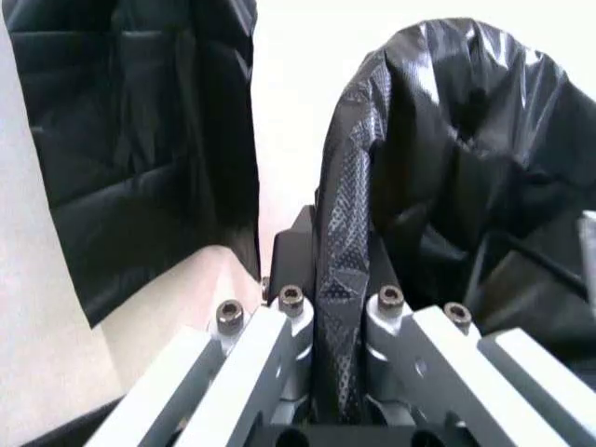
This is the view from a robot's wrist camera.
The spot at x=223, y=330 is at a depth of 8.9 centimeters.
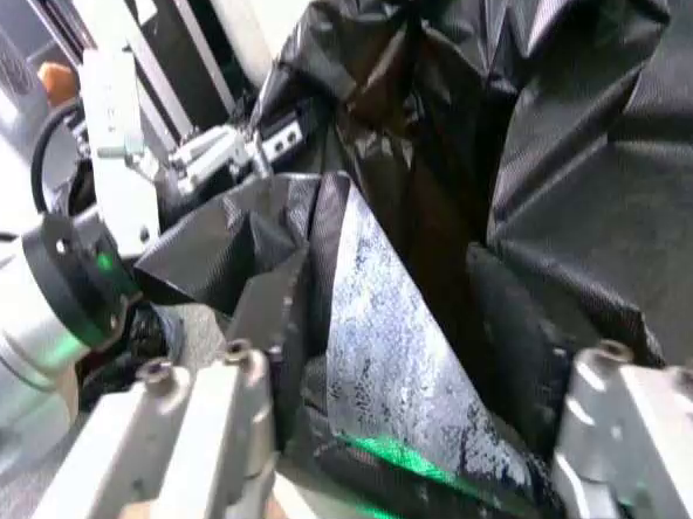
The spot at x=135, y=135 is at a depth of 21.6 centimeters.
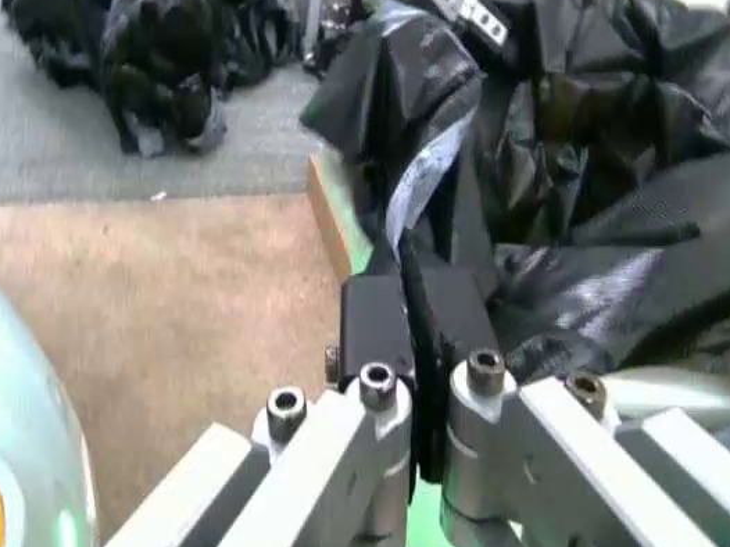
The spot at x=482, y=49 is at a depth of 28.7 centimeters.
